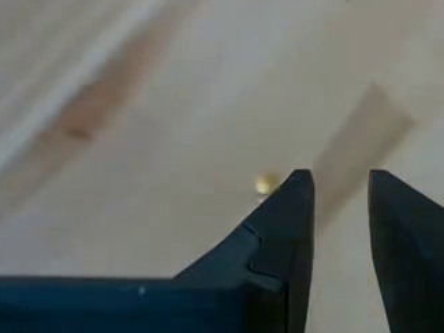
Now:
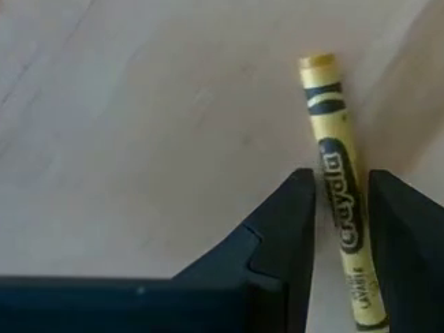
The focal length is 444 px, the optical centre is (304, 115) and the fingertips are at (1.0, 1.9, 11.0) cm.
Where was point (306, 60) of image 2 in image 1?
[261, 178]
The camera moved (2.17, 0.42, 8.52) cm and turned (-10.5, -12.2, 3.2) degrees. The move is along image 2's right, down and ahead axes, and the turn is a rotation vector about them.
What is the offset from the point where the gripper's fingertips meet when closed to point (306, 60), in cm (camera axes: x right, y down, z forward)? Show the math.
Match in image 1: (261, 178)
Lens distortion: small
Corrected for the turn = (261, 178) rotated by (10.5, 12.2, -3.2) degrees = (357, 96)
Parallax in x = 357 − 306 = 51 px
Pixels from centre = 357 − 304 = 53 px
Depth = (focal length × move right − pixels from centre × move ahead) / parallax = (444 × 2.17 − 53 × 8.52) / 51 = (963.48 − 451.56) / 51 = 511.92 / 51 = 10.0 cm
Right of the camera = (x − centre x) × depth / focal length = (306 − 304) × 10.0 / 444 = 0.0 cm
Down from the camera = (y − centre y) × depth / focal length = (60 − 115) × 10.0 / 444 = -1.2 cm
Offset = (right, down, depth) − fingertips = (0.0, -1.2, 10.0) − (1.0, 1.9, 11.0) = (-1.0, -3.1, -1.0) cm
Would the fingertips close on that exact spot? no
